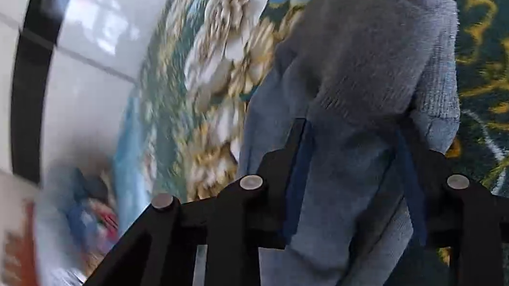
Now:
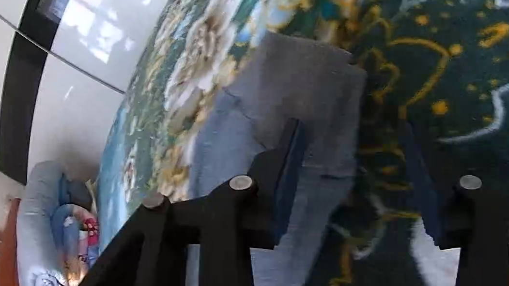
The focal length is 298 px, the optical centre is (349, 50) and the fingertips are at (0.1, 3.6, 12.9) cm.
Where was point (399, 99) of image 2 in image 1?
[502, 33]
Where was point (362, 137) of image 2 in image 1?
[462, 78]
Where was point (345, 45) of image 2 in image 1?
out of view
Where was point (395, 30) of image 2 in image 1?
out of view
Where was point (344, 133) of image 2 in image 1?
[439, 76]
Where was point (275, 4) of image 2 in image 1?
out of view
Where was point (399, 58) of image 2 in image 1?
out of view
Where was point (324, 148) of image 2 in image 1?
[416, 97]
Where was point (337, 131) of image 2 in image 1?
[430, 75]
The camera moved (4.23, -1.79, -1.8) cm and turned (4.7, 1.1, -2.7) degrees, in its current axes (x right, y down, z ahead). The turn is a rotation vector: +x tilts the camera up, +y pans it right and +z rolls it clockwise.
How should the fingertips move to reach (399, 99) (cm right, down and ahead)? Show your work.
In image 1: (502, 33)
Lens distortion: too large to triangulate
Depth by eye ≈ 13.9 cm
Right of the camera = (x - centre x) * depth / focal length = (399 - 349) * 13.9 / 298 = 2.3 cm
Down from the camera = (y - centre y) * depth / focal length = (99 - 50) * 13.9 / 298 = 2.3 cm
Offset = (right, down, depth) - fingertips = (2.3, 2.3, 13.9) - (0.1, 3.6, 12.9) = (2.2, -1.3, 1.0) cm
Would the fingertips close on that exact spot? maybe
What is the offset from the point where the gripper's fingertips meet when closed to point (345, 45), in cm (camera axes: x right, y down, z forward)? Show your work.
In image 1: out of view, so can't triangulate
Depth by eye ≈ 18.6 cm
Right of the camera = (x - centre x) * depth / focal length = (345 - 349) * 18.6 / 298 = -0.2 cm
Down from the camera = (y - centre y) * depth / focal length = (45 - 50) * 18.6 / 298 = -0.3 cm
Offset = (right, down, depth) - fingertips = (-0.2, -0.3, 18.6) - (0.1, 3.6, 12.9) = (-0.3, -3.9, 5.7) cm
Would the fingertips close on that exact spot? no
